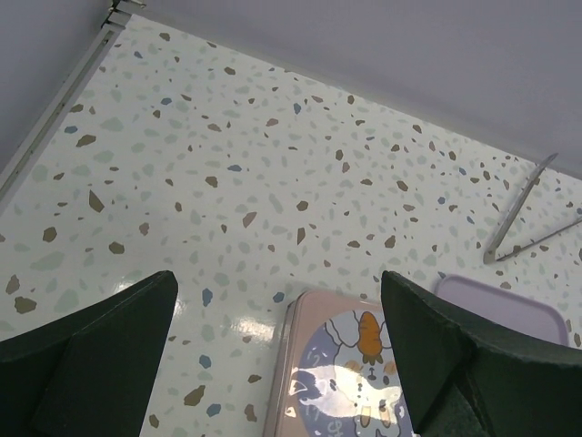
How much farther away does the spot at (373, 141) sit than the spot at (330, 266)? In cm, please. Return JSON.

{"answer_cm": 10.3}

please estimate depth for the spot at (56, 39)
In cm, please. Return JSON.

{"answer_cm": 48.5}

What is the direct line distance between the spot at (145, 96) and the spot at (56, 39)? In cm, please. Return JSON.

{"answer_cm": 13.3}

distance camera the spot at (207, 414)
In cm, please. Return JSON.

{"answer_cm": 38.3}

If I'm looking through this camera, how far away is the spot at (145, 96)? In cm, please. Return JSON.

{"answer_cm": 51.4}

